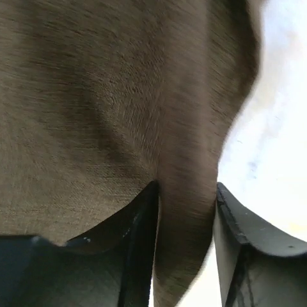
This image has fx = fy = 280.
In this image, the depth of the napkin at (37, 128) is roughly 13 cm.
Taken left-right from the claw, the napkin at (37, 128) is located 7 cm left.
